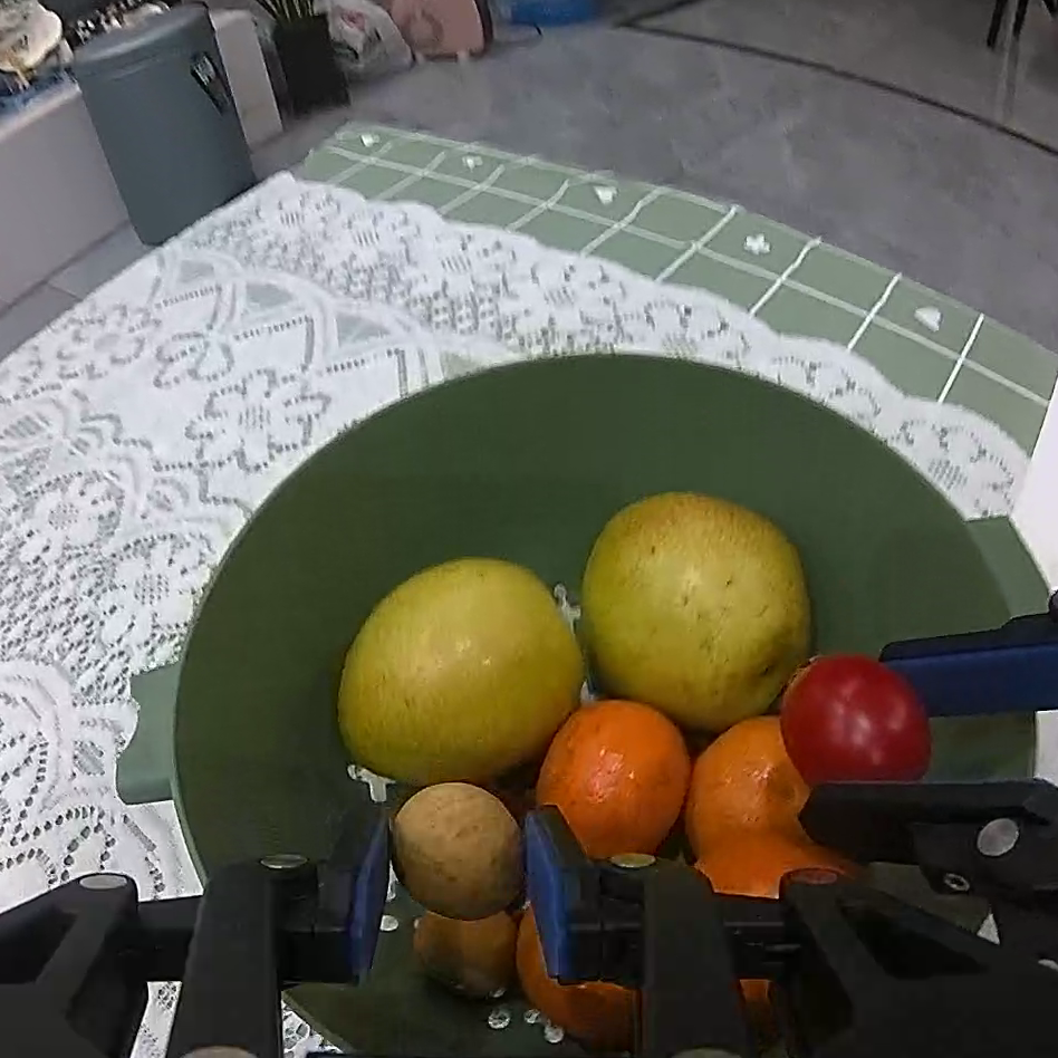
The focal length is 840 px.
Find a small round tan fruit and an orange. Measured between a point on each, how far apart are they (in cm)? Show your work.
Small round tan fruit: pixel (459, 848), depth ~ 14.9 cm
Orange: pixel (614, 772), depth ~ 20.3 cm
Gap across the image ~ 3.9 cm
Depth gap = 20.3 - 14.9 = 5.4 cm
Total distance = sqrt(gap across the image**2 + depth gap**2) = sqrt(3.9**2 + 5.4**2) = 6.7 cm
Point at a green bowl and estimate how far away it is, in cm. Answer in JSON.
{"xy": [515, 460], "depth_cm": 24.1}
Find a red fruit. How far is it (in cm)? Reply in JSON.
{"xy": [849, 718], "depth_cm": 14.6}
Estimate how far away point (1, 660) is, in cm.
30.2
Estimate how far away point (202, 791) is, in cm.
17.3
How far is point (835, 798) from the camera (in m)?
0.141
